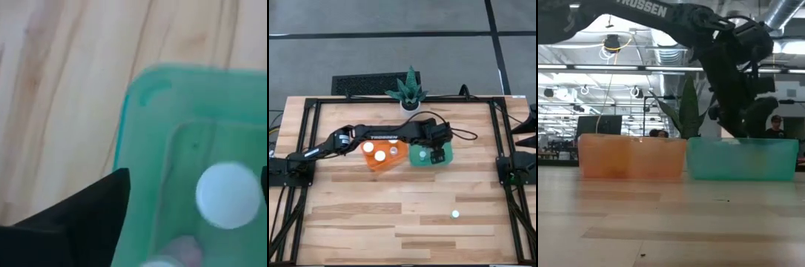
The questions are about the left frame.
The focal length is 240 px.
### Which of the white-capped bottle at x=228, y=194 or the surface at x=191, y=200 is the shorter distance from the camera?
The white-capped bottle at x=228, y=194.

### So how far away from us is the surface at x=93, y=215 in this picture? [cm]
7.3 cm.

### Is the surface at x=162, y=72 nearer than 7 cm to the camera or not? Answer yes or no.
No.

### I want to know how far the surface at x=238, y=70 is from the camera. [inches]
6.4 in.

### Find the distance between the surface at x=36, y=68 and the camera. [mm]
224 mm.

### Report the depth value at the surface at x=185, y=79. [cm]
11.5 cm.

